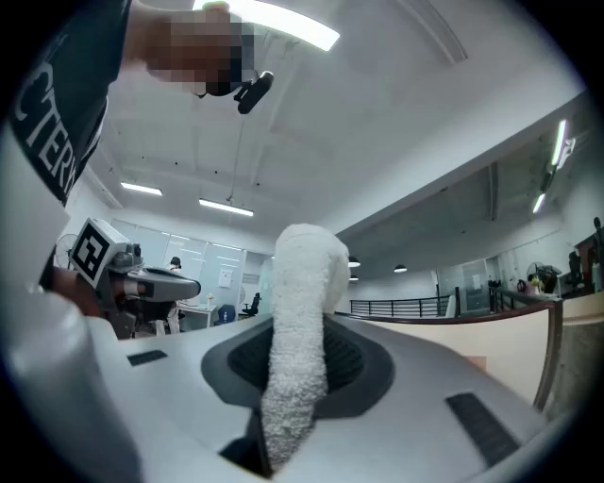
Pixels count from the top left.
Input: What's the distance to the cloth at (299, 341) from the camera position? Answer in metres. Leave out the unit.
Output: 0.080
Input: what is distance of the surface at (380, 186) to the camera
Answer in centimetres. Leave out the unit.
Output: 148.8
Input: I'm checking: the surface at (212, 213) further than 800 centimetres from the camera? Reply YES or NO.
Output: NO
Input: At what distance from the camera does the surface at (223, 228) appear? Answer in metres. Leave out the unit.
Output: 3.732
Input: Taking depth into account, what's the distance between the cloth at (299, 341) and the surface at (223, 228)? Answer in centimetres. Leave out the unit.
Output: 432.0
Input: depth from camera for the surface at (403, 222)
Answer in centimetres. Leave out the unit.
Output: 358.0
